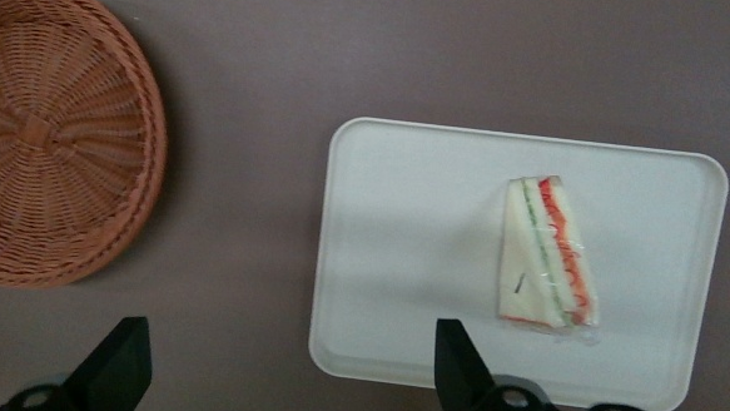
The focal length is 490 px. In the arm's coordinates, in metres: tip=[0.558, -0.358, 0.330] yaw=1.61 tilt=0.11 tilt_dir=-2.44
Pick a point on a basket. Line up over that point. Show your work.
Basket: pixel (46, 120)
Where the gripper would land: (341, 195)
Offset right in the image ≈ -0.292 m
Offset up in the image ≈ 0.077 m
Image right, in the arm's axes = (cos(yaw), sin(yaw)) = (cos(1.61), sin(1.61)) = (-0.039, 0.999)
Image up, in the arm's axes = (-sin(yaw), cos(yaw)) = (-0.999, -0.039)
Move = offset right × image right + offset up × image up = -0.292 × (-0.039, 0.999) + 0.077 × (-0.999, -0.039) = (-0.066, -0.295) m
Target = tip + move = (0.558, -0.358) + (-0.066, -0.295) = (0.492, -0.653) m
Length of the move = √((-0.066)² + (-0.295)²) = 0.302 m
Lined up to begin with (within 0.02 m)? 0.302 ≥ 0.02, so no
